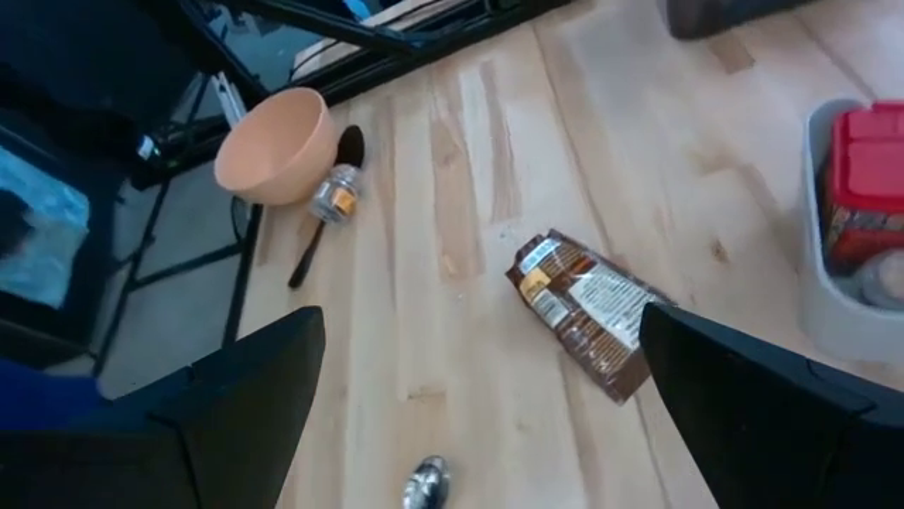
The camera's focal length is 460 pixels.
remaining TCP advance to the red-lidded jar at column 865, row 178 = 12.9 centimeters
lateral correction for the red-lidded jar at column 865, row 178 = Right
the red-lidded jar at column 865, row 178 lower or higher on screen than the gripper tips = Higher
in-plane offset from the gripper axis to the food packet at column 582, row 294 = Right by 8.4 centimeters / down by 8.9 centimeters
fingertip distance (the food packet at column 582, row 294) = 23.7 centimeters
